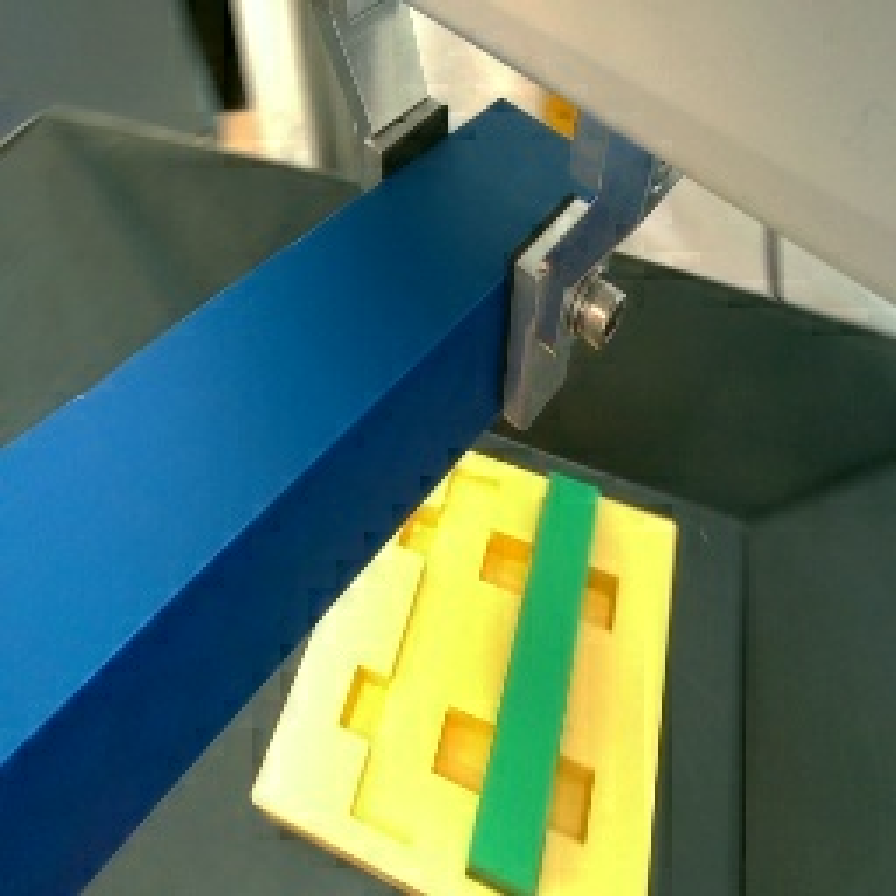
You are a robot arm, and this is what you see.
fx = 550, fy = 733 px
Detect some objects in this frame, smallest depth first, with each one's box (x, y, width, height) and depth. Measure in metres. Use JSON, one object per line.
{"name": "green rectangular bar", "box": [469, 476, 129, 420], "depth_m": 0.289}
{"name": "yellow foam tray", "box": [252, 455, 424, 441], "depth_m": 0.342}

